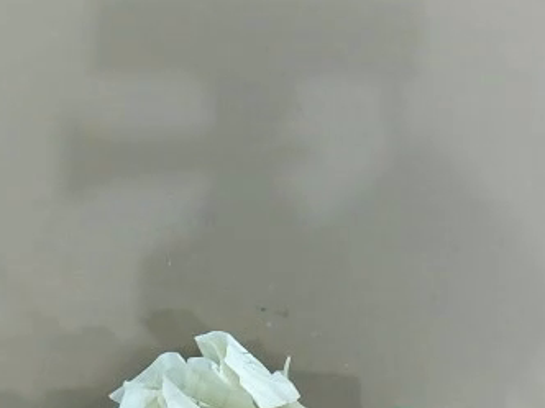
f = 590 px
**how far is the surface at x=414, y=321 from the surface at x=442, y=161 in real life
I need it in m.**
About 0.042 meters.

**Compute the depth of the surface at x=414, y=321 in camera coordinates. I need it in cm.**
14.9 centimeters from the camera.

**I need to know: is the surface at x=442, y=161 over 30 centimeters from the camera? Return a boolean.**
false

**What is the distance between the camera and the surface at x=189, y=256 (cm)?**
About 14.2 centimeters from the camera.

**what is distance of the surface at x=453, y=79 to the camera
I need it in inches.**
Roughly 5.7 inches.

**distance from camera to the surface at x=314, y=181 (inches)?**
Its depth is about 5.6 inches.

